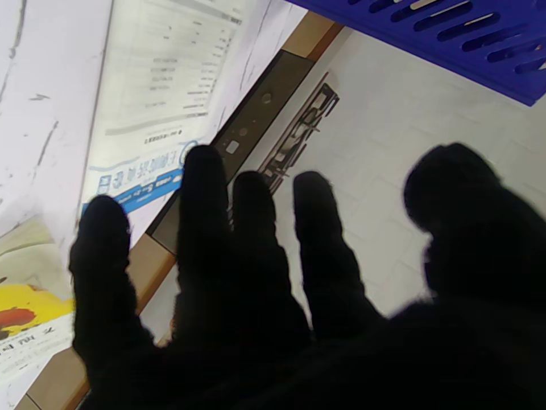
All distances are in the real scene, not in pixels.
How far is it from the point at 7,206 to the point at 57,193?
0.04 metres

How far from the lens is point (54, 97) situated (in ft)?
0.67

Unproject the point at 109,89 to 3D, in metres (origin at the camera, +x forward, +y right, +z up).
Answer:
(0.243, -0.137, 0.097)

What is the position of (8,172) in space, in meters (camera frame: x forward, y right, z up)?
(0.200, -0.192, 0.024)

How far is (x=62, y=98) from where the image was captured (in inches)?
8.28

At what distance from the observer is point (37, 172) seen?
0.22 meters

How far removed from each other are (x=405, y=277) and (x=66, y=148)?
56.8 centimetres

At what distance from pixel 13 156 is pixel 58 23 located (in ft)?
0.32

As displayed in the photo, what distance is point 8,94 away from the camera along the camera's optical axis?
0.572 feet

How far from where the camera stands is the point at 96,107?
0.24 meters

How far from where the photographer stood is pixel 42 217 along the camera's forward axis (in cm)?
25.1

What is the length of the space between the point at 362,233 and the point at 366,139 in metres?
0.17

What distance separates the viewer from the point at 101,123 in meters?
0.26

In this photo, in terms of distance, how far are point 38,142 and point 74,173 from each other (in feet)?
0.16

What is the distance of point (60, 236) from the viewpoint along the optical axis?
28.5 centimetres

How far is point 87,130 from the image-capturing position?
9.57 inches

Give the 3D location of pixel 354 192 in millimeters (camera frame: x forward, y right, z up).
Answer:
(588, 144, 22)

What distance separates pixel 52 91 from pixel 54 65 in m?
0.02
